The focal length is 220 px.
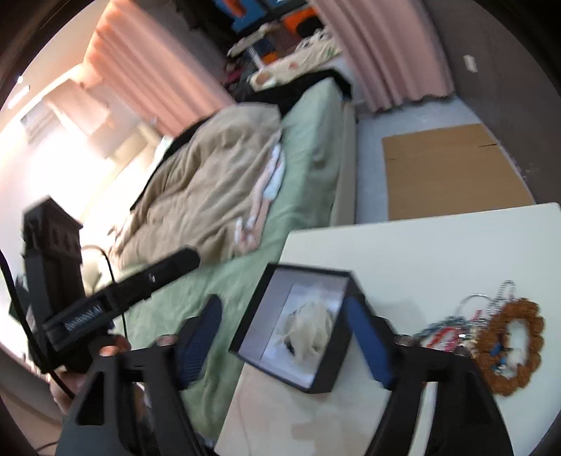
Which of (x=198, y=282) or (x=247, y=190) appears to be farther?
(x=247, y=190)

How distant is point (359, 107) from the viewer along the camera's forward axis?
50.83 inches

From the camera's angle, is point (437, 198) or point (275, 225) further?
point (437, 198)

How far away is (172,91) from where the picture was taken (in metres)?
1.420

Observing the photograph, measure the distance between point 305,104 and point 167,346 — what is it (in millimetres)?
955

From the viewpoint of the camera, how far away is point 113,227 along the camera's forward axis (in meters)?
1.241

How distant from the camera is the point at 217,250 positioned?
40.3 centimetres

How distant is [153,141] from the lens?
1.883 m

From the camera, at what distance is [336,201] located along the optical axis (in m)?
0.601

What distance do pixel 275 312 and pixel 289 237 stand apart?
0.430 ft

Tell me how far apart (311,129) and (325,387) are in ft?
2.132

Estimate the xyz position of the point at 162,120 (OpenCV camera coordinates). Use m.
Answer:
(-1.247, -1.252, 1.715)

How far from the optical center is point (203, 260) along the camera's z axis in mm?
401

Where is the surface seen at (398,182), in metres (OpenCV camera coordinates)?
(0.520, -0.265, 0.850)

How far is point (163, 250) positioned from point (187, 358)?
0.510m

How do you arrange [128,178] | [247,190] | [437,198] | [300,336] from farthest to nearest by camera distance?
[128,178] > [437,198] > [247,190] > [300,336]

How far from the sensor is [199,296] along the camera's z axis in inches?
15.39

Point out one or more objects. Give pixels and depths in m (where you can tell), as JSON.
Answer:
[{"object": "brown beaded ring", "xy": [508, 336]}, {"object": "box", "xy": [298, 326], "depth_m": 0.221}]
